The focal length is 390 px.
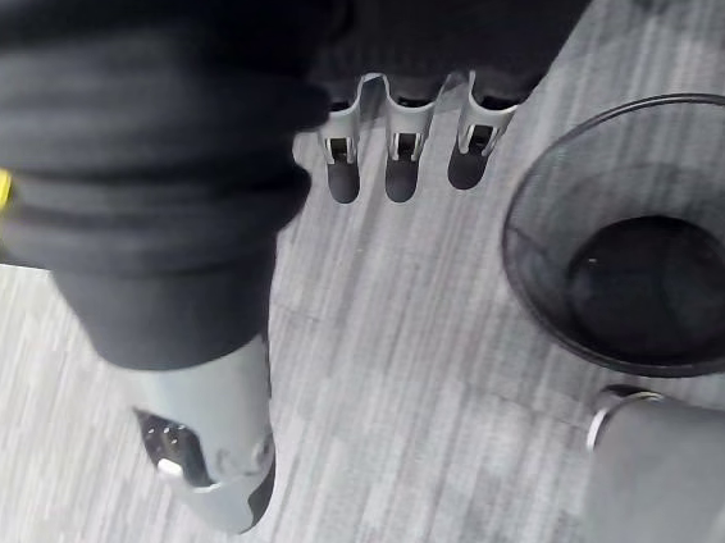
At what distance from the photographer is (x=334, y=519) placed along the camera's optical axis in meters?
0.65

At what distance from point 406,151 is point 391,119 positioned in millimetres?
20

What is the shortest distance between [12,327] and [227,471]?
169.0 centimetres

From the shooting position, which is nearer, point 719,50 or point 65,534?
point 719,50

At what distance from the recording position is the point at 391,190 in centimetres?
18.7

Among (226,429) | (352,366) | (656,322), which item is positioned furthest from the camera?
(352,366)

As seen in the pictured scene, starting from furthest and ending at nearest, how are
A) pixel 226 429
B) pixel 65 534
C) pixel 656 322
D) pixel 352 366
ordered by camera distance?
pixel 65 534 > pixel 352 366 > pixel 656 322 > pixel 226 429

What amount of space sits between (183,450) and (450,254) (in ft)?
2.10

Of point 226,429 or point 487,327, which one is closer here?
point 226,429

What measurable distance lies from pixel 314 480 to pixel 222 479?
28.33 inches

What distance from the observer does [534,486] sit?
52.9cm

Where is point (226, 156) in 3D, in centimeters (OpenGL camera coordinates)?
(-1.7, 1.5, -4.9)

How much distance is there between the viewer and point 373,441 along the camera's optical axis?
2.152 feet

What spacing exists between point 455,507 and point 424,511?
5.0 cm

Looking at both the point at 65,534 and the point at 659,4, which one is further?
the point at 65,534

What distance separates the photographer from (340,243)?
0.82 meters

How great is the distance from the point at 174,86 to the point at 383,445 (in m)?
0.68

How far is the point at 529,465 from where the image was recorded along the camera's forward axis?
1.768ft

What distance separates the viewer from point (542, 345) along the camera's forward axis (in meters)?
0.57

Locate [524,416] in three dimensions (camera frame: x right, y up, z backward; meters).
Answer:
(0.233, -0.210, -0.556)

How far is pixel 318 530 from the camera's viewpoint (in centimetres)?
66.4

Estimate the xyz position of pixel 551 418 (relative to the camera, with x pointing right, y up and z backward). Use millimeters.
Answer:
(264, -205, -541)

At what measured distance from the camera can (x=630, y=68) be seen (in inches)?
23.87
